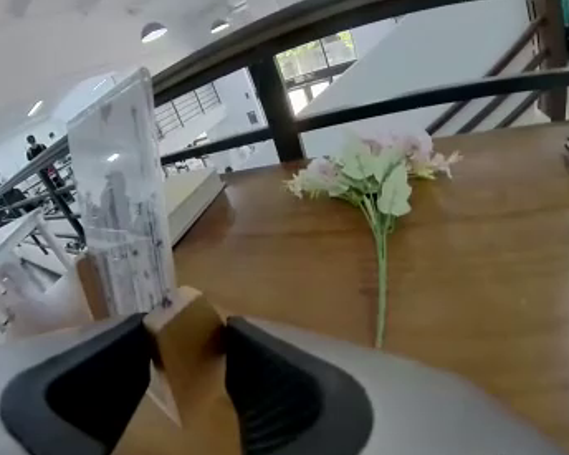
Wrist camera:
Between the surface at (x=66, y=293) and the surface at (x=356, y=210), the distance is 50.3 centimetres.
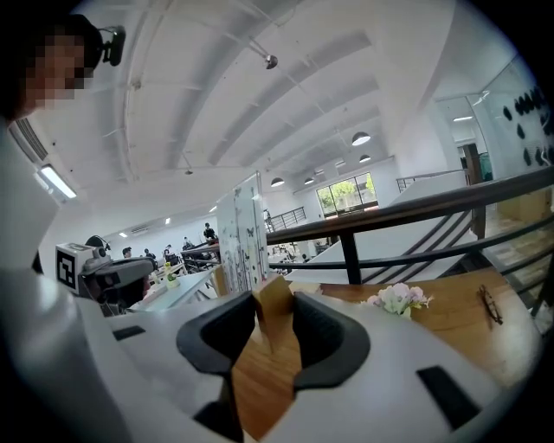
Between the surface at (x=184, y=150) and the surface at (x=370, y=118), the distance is 590.9 centimetres.
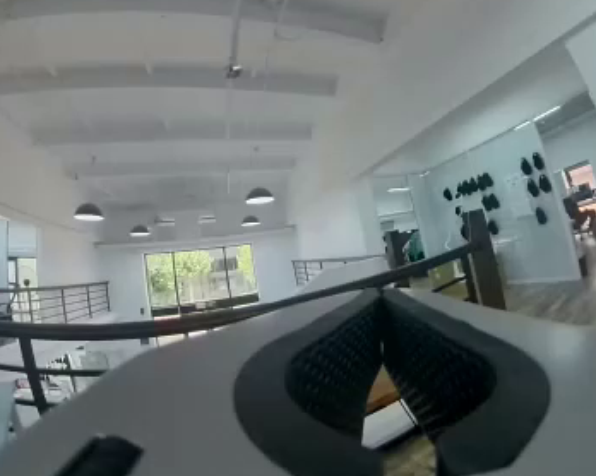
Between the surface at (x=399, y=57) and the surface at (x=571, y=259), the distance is 343.4 centimetres.
